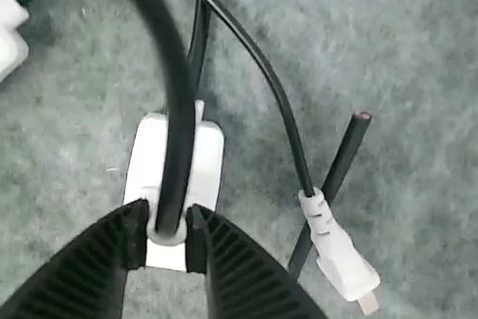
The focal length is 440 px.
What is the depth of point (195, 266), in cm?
11.8
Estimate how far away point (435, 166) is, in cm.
15.0
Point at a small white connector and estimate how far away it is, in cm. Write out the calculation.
Pixel: (340, 257)
Edges: (316, 257), (348, 235)
Apparent span = sqrt((348 - 316)^2 + (257 - 235)^2) = 39 px
Real span: about 1.2 cm
Depth = focal length * real span / apparent span = 440 * 1.2 / 39 = 13.5 cm
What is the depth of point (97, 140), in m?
0.144
